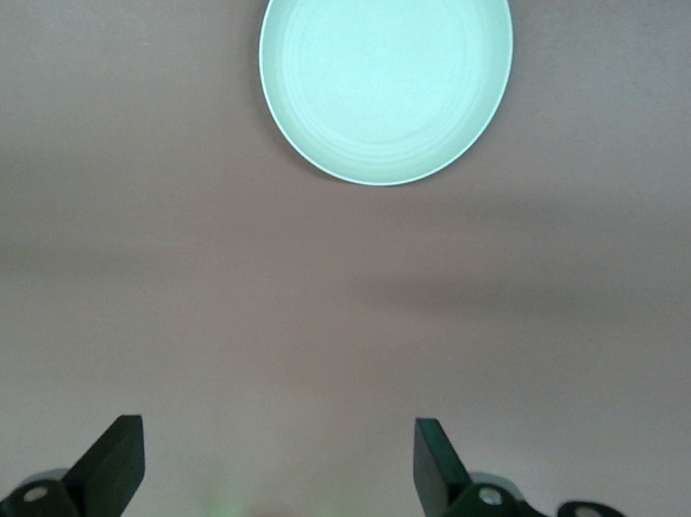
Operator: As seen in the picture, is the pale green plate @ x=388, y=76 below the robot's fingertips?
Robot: no
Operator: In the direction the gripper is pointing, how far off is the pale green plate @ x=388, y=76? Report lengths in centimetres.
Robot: 29.5
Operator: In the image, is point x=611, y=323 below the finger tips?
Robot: no
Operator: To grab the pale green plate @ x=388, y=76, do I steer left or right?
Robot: right
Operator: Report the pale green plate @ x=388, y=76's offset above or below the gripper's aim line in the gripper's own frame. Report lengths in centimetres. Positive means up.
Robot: 20.2
